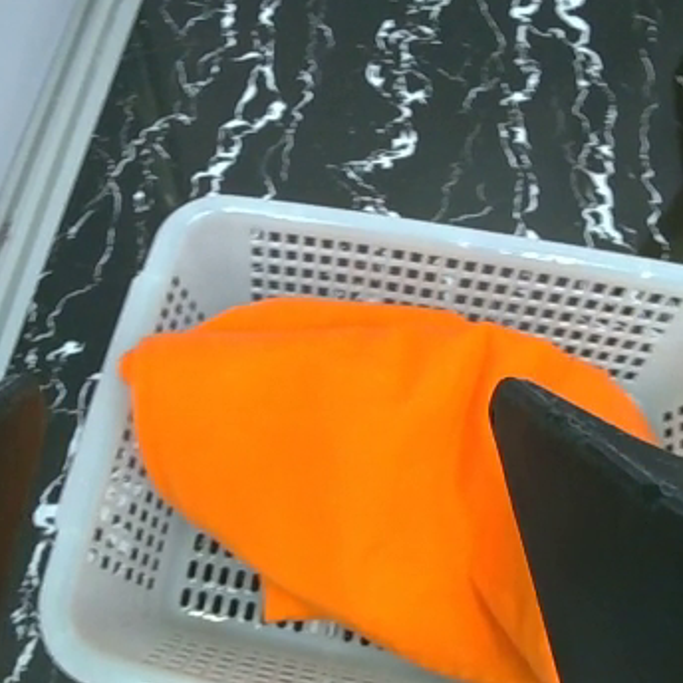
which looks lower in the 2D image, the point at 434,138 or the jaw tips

the jaw tips

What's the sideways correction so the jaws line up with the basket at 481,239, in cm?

right by 11.0

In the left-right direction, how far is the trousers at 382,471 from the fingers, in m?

right by 0.048

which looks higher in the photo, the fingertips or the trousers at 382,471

the fingertips

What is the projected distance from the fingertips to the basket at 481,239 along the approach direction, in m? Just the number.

0.223

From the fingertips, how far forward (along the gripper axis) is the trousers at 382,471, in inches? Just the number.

3.7

